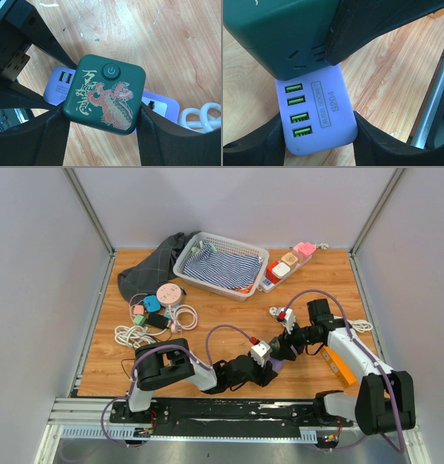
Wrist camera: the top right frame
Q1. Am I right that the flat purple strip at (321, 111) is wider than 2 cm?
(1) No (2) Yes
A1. 2

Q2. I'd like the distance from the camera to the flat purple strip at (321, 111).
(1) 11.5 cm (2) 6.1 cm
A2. 1

